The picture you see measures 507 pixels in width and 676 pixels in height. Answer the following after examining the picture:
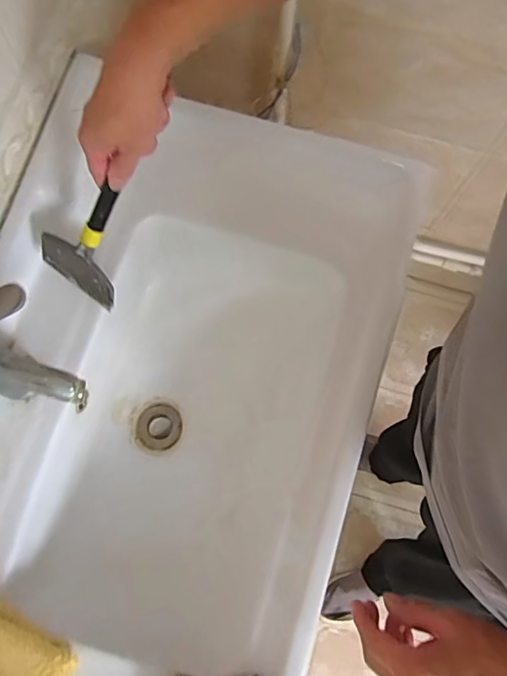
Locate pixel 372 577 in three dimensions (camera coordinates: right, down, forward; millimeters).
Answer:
(279, 564, 1188)

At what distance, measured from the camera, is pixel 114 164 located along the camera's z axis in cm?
50.7

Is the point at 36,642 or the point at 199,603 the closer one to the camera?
the point at 36,642

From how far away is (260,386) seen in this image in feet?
2.311

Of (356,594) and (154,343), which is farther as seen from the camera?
(356,594)

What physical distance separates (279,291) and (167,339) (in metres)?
0.175

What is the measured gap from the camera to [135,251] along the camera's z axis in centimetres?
66.7

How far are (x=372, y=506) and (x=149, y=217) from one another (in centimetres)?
102.1

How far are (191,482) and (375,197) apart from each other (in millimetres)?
444

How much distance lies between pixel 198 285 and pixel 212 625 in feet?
1.359

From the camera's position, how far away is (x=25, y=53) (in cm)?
56.1

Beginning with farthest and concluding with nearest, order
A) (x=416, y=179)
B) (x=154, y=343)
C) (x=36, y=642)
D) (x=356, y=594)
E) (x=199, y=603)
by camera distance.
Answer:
(x=356, y=594) → (x=154, y=343) → (x=416, y=179) → (x=199, y=603) → (x=36, y=642)

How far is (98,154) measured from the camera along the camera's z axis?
0.500m

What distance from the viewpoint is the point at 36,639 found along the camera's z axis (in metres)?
0.505

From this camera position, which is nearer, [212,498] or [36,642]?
[36,642]

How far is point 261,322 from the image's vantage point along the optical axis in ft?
2.256

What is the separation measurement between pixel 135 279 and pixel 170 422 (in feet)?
0.668

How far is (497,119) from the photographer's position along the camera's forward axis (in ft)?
2.880

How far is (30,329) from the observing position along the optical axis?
617mm

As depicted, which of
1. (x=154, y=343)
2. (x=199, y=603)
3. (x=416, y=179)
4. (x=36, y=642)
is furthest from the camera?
(x=154, y=343)

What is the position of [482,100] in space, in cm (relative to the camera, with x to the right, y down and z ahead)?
(36.7, -37.6, 85.2)

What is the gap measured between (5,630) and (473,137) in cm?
101.2

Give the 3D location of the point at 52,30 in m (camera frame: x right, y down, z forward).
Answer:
(-0.232, -0.352, 0.616)
